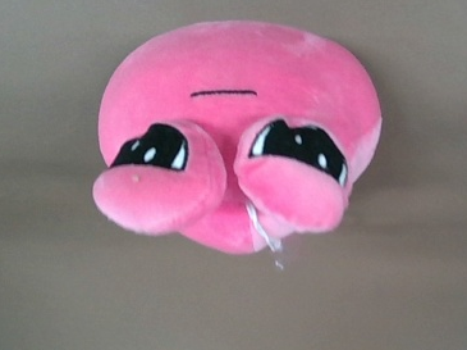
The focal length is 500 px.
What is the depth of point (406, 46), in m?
0.38
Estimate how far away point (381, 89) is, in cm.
39.2
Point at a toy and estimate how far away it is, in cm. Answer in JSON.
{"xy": [237, 126], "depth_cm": 25.6}
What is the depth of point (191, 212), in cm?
21.7
